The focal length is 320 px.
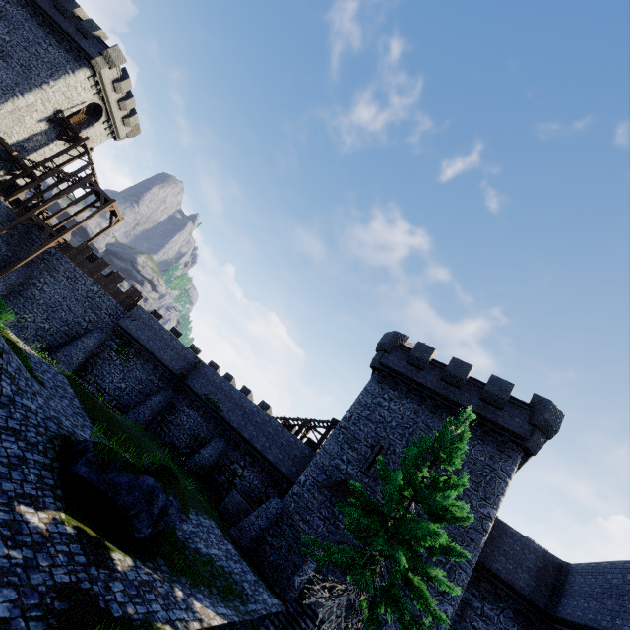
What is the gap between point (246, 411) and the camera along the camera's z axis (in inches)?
1070

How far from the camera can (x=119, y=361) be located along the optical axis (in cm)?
2992

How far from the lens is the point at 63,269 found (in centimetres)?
2958

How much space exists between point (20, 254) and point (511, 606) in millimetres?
44026

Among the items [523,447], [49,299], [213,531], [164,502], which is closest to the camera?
[164,502]

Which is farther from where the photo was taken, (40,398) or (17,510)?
(40,398)

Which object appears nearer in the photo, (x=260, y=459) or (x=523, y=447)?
(x=523, y=447)

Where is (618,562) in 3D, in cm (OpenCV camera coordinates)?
(1170, 954, 1214)

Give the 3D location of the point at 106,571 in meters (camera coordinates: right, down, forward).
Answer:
(-5.29, 6.51, 8.00)

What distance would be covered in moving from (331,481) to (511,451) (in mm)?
10636

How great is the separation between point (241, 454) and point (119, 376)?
14286 millimetres

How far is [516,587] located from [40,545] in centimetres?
2102

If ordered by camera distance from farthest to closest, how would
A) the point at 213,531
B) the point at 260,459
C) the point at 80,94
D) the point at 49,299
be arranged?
the point at 80,94 > the point at 49,299 > the point at 260,459 > the point at 213,531

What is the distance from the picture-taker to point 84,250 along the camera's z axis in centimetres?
3042

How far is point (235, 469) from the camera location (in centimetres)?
2486

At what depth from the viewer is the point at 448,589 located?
9078mm

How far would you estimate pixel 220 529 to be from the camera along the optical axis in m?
17.2

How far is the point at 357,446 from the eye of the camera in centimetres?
2027

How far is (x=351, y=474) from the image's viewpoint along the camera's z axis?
19312 millimetres

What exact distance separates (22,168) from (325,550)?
1682 inches

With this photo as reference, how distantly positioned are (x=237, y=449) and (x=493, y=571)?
18.4 m

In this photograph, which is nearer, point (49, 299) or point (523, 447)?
point (523, 447)

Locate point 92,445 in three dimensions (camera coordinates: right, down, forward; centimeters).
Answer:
(-795, 465, 1123)
